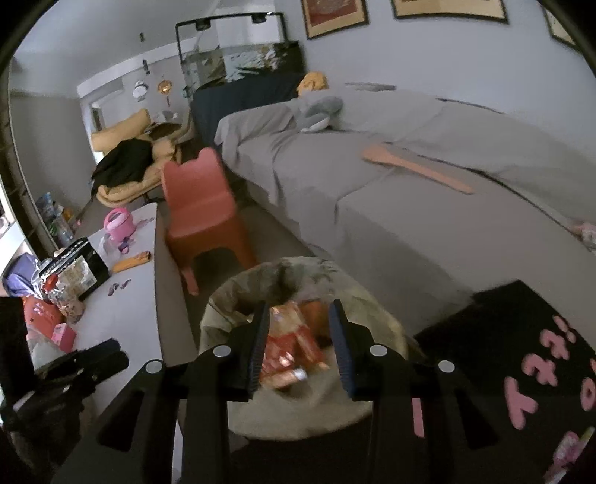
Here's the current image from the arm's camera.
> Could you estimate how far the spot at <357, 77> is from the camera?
about 123.6 centimetres
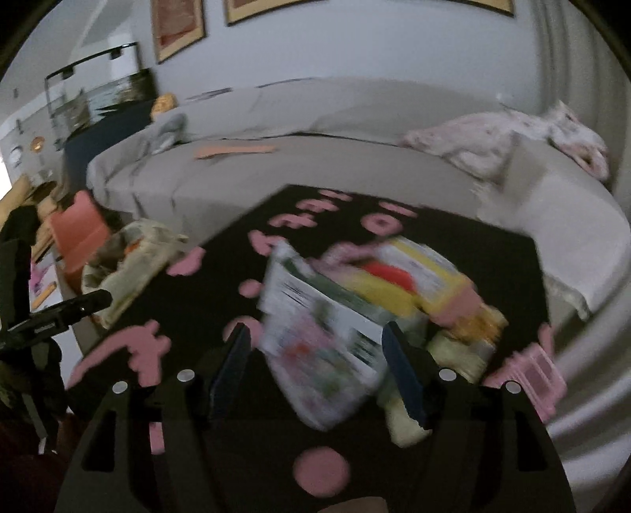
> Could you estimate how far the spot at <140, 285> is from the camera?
about 33.8 centimetres
